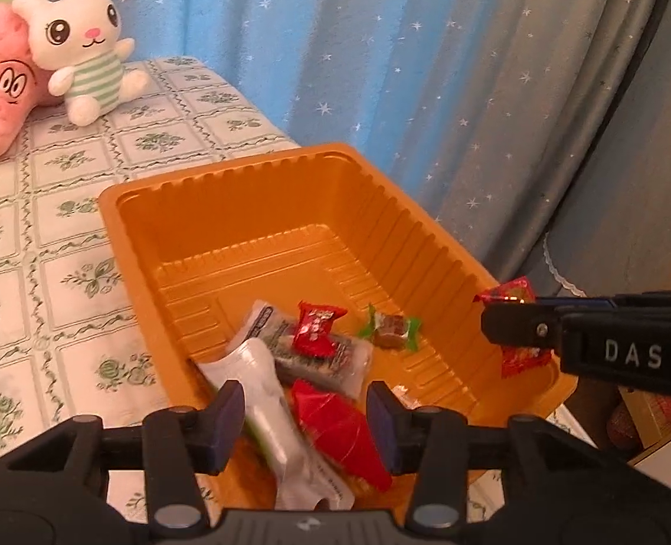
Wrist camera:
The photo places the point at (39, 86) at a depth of 40.7 centimeters.
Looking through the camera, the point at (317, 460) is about 20.9 centimeters away.
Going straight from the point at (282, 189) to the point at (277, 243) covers 4.5 centimeters.
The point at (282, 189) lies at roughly 35.3 centimeters from the camera.
